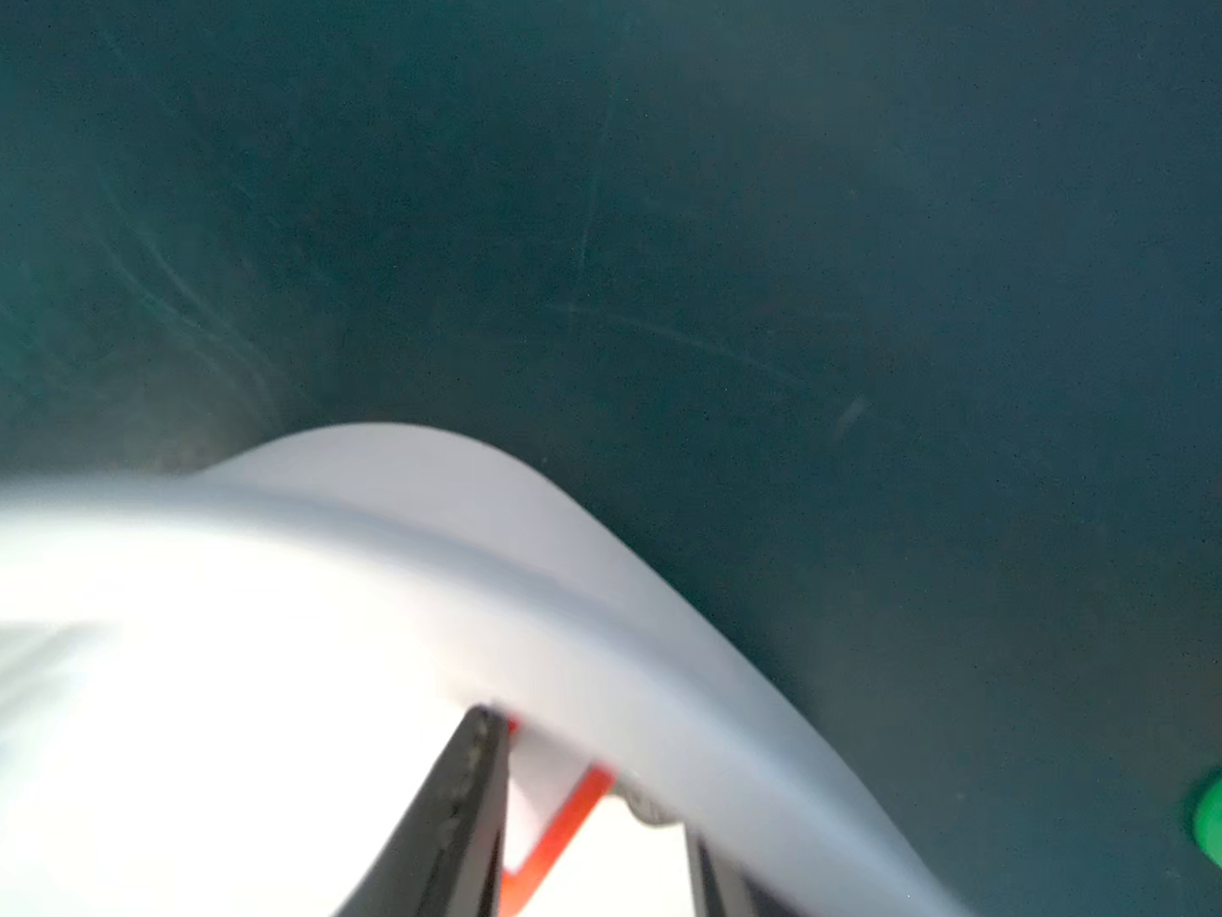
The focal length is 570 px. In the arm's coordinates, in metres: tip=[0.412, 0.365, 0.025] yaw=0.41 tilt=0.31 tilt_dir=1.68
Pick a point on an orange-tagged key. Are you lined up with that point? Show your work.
Orange-tagged key: pixel (561, 827)
Going straight down, the gripper lands at: (580, 758)
Error right in the picture ~ -0.003 m
Error up in the picture ~ -0.013 m
Picture right, in the arm's axes = (cos(yaw), sin(yaw)) = (cos(0.41), sin(0.41)) = (0.917, 0.399)
Picture up, in the arm's axes = (-sin(yaw), cos(yaw)) = (-0.399, 0.917)
Move = error right * picture right + error up * picture up = -0.003 * (0.917, 0.399) + (-0.013) * (-0.399, 0.917) = (0.002, -0.013) m
New position = tip + move = (0.412, 0.365) + (0.002, -0.013) = (0.414, 0.352) m
Distance to move = sqrt(0.002**2 + (-0.013)**2) = 0.013 m
Lined up (within 0.02 m)? 0.013 < 0.02, so yes
